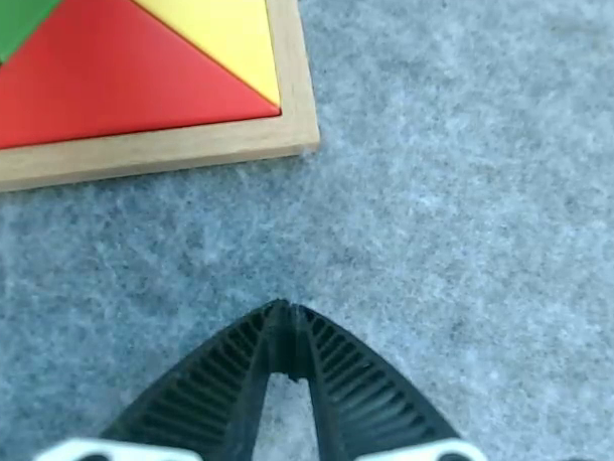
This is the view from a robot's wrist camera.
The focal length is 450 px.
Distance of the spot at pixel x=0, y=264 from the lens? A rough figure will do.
13 cm
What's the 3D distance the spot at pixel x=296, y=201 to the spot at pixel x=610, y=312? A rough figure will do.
10 cm
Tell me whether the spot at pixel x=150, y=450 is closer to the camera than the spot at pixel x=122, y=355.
yes
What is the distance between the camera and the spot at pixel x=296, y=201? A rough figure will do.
14 cm
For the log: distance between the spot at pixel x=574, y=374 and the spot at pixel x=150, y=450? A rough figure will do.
12 cm
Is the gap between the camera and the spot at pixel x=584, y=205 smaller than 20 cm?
yes
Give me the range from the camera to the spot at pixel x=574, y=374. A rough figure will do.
14 cm
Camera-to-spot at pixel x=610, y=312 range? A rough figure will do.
14 cm
